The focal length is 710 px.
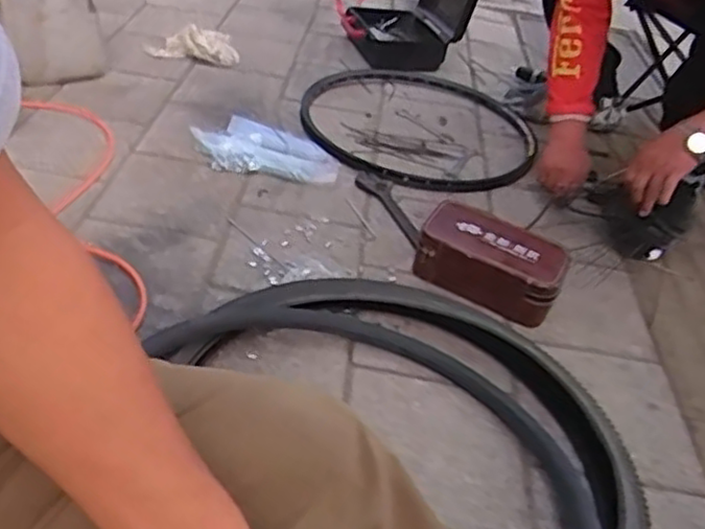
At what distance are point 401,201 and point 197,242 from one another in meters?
0.43

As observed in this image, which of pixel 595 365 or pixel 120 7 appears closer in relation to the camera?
pixel 595 365

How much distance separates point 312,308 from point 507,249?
33.3 centimetres

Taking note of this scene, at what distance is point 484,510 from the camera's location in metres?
0.89

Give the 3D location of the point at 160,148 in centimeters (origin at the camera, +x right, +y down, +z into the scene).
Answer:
(-39.4, -23.6, 142.3)

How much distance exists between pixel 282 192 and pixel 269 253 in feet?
0.65

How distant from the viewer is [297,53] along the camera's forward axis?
1.90 meters

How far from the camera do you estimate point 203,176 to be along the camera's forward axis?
54.34 inches

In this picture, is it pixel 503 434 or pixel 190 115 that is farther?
pixel 190 115

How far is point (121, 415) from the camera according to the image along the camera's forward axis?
373mm

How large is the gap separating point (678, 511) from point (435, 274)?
1.591ft

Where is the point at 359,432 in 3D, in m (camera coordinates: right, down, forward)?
(0.004, 0.117, 0.501)

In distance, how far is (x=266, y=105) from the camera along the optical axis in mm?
1625

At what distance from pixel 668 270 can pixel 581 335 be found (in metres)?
0.30

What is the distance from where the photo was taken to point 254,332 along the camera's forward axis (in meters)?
1.06

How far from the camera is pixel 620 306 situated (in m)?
1.24

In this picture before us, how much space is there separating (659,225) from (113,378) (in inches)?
45.28

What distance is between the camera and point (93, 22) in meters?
1.60

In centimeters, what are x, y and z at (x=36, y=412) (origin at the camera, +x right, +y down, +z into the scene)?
(-16.6, 7.7, 36.2)

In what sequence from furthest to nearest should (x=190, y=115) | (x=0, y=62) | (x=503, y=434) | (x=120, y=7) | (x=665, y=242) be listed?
1. (x=120, y=7)
2. (x=190, y=115)
3. (x=665, y=242)
4. (x=503, y=434)
5. (x=0, y=62)

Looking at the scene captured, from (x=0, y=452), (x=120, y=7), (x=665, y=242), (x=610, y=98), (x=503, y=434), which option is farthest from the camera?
(x=120, y=7)

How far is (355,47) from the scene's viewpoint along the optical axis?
6.576 ft

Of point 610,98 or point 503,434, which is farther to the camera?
point 610,98
